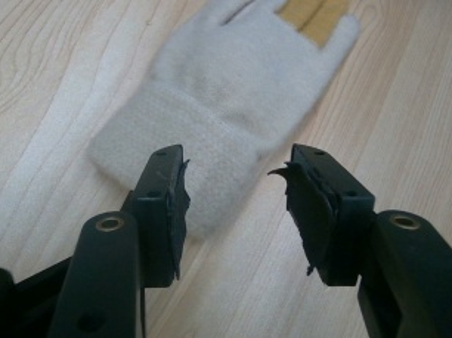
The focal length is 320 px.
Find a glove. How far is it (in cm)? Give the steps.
Location: (240, 73)
Opposite edges: (162, 46), (286, 136)
Size in the image = √((286 - 162)² + (136 - 46)²) = 153 px
Physical size ≈ 8.3 cm
Depth = focal length · physical size / size in the image = 320 · 8.3 / 153 = 17.4 cm
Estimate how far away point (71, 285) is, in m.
0.057
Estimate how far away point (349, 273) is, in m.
0.082
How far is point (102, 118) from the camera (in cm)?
16.7
